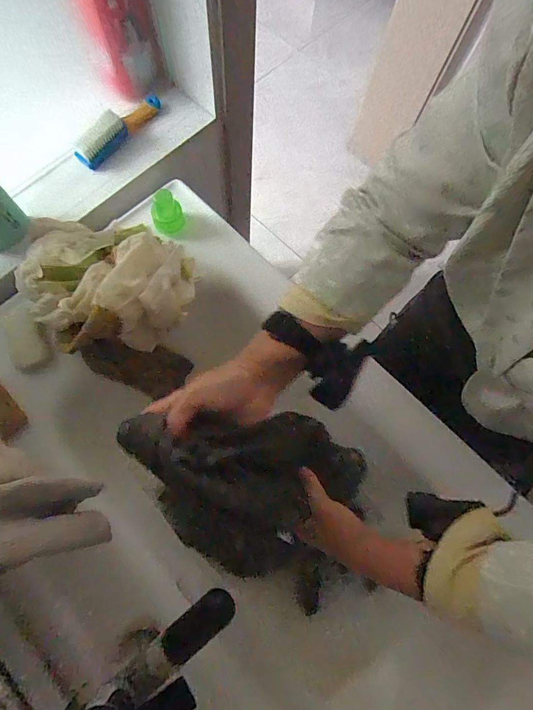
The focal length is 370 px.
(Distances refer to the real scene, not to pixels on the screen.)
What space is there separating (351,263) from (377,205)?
5.2 cm

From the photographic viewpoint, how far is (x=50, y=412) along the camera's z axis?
0.48 metres

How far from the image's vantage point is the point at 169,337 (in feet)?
1.80

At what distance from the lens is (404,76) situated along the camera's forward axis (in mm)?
1246

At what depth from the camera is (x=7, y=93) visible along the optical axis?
536 mm

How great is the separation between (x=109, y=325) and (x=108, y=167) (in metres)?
0.28

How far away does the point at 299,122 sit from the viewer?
1.59m

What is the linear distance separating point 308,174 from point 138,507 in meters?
1.52

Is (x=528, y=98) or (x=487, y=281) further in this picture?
(x=487, y=281)

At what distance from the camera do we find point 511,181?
0.682ft

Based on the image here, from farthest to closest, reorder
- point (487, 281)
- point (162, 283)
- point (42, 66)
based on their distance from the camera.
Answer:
1. point (42, 66)
2. point (162, 283)
3. point (487, 281)

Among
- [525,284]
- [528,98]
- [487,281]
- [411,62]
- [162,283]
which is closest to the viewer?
[528,98]

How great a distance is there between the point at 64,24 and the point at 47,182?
0.19m

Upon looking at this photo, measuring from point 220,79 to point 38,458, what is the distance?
592mm

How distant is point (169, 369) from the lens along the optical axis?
555 millimetres

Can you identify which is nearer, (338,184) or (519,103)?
(519,103)

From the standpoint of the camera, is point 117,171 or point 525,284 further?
point 117,171

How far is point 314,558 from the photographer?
0.53 m

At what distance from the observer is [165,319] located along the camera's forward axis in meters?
0.46

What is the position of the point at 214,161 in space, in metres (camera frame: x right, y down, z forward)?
(-0.100, -0.369, 0.706)

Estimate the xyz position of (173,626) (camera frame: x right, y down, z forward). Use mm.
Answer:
(-75, 221, 299)

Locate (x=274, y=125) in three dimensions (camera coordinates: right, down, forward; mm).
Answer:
(32, -939, 1529)

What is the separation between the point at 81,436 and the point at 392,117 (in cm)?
150.2
